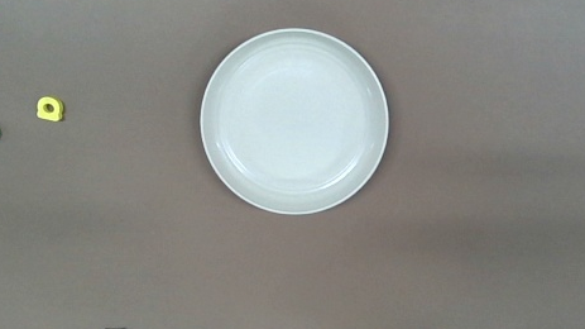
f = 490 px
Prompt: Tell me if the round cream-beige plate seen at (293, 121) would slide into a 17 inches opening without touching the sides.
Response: yes

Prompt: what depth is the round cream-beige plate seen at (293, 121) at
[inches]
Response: The round cream-beige plate seen at (293, 121) sits about 21.0 inches away.

